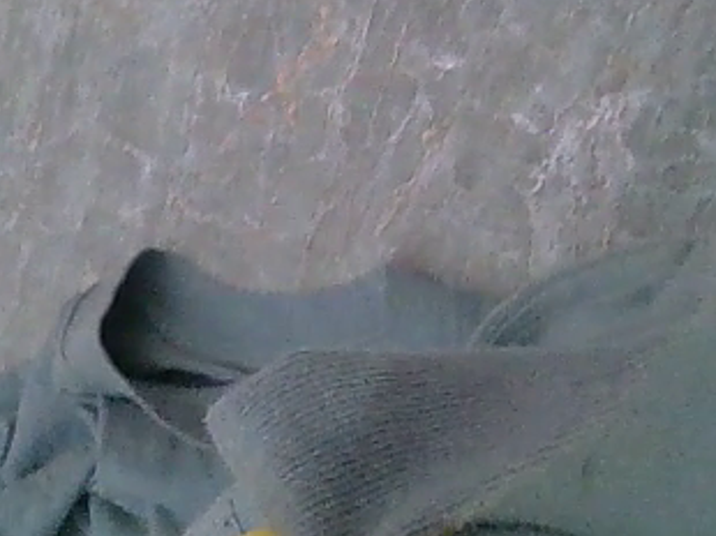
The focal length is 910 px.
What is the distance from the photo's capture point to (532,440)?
0.094 meters

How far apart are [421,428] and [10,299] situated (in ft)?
1.401

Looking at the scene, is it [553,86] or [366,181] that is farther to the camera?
[366,181]

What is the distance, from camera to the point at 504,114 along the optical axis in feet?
1.050

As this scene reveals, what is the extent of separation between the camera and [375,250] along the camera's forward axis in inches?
13.51

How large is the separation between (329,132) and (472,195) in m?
0.072

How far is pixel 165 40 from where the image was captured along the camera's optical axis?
0.430m

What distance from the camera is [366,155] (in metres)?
0.352

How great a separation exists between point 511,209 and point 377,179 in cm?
5.9

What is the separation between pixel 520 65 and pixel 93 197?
9.05 inches

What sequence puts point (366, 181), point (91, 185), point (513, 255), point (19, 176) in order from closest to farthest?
point (513, 255)
point (366, 181)
point (91, 185)
point (19, 176)

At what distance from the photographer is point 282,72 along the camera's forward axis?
0.384 m

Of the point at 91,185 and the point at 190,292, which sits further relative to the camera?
the point at 91,185

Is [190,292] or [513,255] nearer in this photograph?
[513,255]

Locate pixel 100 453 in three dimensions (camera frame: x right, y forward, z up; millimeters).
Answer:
(-105, 365, -75)

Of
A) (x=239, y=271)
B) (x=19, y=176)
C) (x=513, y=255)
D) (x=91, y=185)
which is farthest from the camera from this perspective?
(x=19, y=176)

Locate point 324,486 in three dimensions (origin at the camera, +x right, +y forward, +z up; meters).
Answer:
(-0.003, 0.081, -0.019)

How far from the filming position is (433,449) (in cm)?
8.8

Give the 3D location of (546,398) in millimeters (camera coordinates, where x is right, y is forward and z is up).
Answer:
(20, 100, -14)

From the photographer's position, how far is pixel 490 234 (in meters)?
0.317

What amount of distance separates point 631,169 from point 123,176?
0.247 meters

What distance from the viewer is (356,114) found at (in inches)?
14.08
